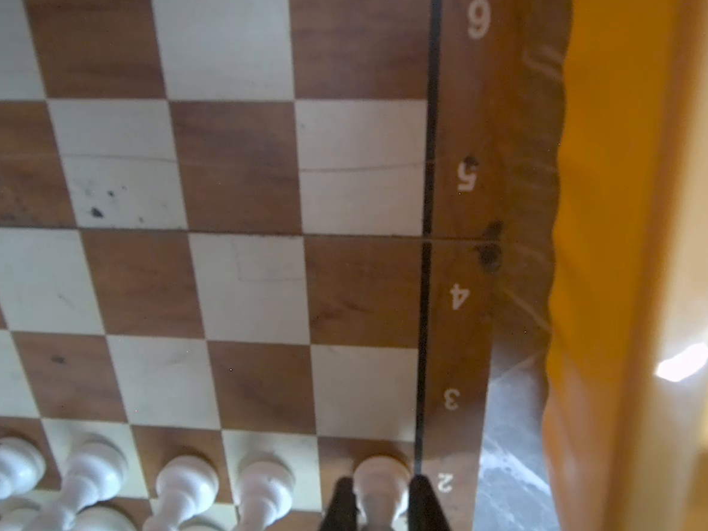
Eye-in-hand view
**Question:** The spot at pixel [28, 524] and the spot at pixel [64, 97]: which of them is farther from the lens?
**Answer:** spot at pixel [28, 524]

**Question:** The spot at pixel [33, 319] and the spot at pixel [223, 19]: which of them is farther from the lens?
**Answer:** spot at pixel [33, 319]

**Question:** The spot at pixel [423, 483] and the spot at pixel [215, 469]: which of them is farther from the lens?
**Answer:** spot at pixel [215, 469]

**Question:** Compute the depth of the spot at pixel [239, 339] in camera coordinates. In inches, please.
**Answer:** 3.9

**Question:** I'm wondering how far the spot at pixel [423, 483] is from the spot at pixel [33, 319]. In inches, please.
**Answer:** 4.0

